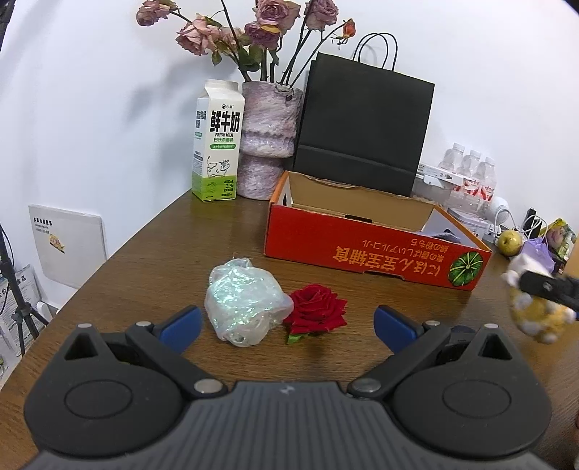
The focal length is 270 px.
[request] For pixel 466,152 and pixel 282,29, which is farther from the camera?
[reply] pixel 466,152
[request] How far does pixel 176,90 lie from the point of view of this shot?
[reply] approximately 0.555 m
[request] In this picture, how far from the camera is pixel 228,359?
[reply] approximately 0.193 m
